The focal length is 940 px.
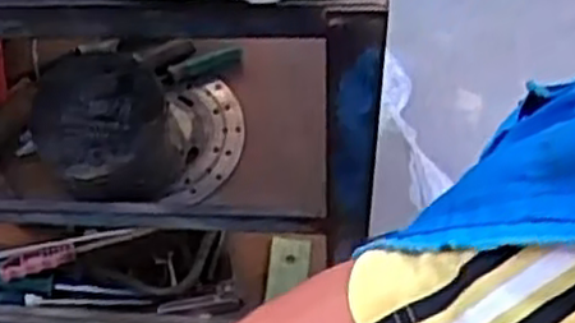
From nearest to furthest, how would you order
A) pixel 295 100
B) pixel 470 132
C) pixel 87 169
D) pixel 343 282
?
pixel 343 282, pixel 87 169, pixel 295 100, pixel 470 132

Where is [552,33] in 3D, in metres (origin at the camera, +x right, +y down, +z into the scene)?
(0.426, -0.208, 1.559)

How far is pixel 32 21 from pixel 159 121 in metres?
0.248

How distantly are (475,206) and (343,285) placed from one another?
2.70 inches

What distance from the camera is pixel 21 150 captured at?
89.8 centimetres

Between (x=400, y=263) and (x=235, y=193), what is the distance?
1.597 ft

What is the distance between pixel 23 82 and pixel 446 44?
0.722 metres

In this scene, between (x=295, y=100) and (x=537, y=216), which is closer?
(x=537, y=216)

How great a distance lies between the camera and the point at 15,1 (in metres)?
0.582

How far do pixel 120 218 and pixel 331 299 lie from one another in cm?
48.9

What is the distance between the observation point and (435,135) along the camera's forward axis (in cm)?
136.4

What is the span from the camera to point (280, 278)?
1.156 meters

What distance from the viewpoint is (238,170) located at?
2.941 feet

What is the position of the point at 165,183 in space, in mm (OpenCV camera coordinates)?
(-114, 20, 876)

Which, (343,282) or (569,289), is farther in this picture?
(343,282)

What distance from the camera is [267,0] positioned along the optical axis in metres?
0.577

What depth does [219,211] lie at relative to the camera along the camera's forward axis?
85.0 centimetres

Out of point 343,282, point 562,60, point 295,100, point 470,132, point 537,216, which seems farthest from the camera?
point 562,60

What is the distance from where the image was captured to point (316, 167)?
2.812ft

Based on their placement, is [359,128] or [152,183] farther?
[152,183]

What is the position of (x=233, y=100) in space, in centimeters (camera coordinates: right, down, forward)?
(-5.4, -6.1, 93.3)

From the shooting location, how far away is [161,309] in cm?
111.0

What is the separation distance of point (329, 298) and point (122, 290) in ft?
2.578
